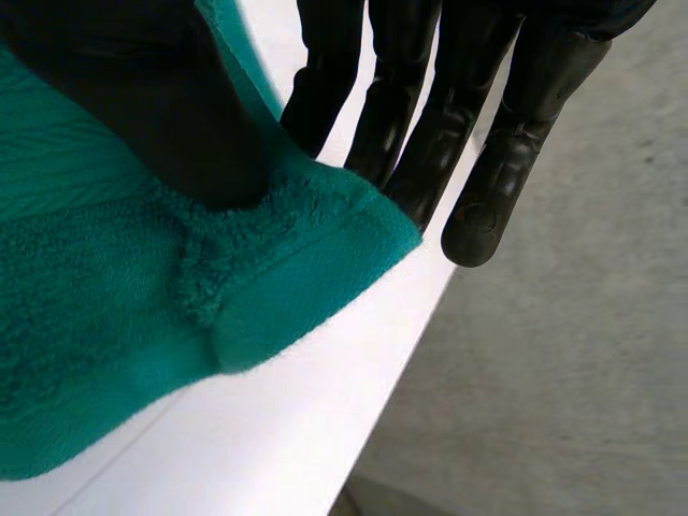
### Of pixel (667, 204) and pixel (186, 469), which has the smaller depth?
pixel (186, 469)

### How far is pixel (522, 462) from where the picture was taken? Report lengths in millimeters. No need to be exact.
899 mm

### Which is farther from the spot the photo was taken from, pixel (466, 476) or pixel (601, 218)?
pixel (466, 476)

### How far from pixel (522, 462) is pixel (601, 218)? Report lengths in millimeters. No need to be exact.
579 mm

### Please tell me the depth of pixel (547, 429) as seen from the camera. Report lengths in millimeters. No need to be exact.
827 mm

### Give the depth of pixel (576, 262) relative to the camera. Report lengths in millimeters. No need to be exact.
649 mm

